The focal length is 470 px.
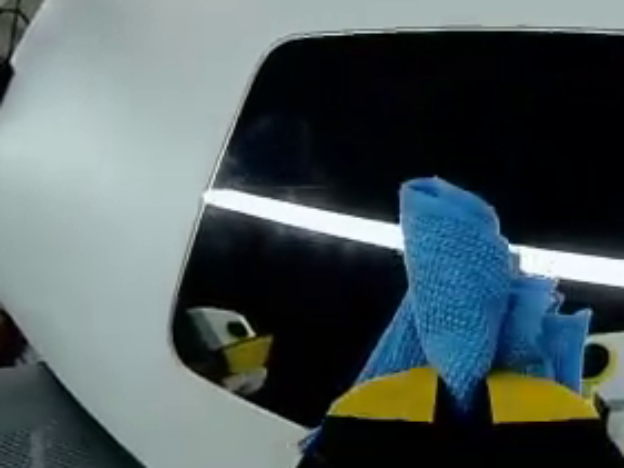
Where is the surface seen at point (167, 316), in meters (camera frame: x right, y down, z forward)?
(-0.069, 0.039, 0.210)

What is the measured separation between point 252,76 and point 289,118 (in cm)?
4.2

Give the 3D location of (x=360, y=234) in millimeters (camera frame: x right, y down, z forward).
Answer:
(17, 0, 163)

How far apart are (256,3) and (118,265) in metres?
0.167

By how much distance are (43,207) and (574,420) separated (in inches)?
14.37

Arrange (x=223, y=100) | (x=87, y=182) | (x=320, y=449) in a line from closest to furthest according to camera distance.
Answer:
(x=320, y=449), (x=223, y=100), (x=87, y=182)

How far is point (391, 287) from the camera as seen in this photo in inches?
5.94

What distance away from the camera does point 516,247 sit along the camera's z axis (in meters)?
0.132

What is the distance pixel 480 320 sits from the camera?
3.96 inches

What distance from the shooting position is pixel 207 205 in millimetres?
210

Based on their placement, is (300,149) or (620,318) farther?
(300,149)

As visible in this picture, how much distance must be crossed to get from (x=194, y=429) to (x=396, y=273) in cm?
11.3

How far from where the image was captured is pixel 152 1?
0.337 meters

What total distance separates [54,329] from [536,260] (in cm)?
28.3

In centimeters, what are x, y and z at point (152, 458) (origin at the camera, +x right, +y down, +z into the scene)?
(-8.1, 10.6, 19.5)

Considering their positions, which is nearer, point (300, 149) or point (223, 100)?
point (300, 149)

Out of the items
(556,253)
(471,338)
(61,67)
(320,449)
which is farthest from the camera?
(61,67)

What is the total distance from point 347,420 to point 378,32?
0.161 metres

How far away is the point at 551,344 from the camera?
0.334 ft

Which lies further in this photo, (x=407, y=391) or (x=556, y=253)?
(x=556, y=253)

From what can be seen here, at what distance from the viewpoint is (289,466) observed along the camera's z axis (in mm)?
156

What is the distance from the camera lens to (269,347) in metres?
0.171

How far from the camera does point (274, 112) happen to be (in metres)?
0.205
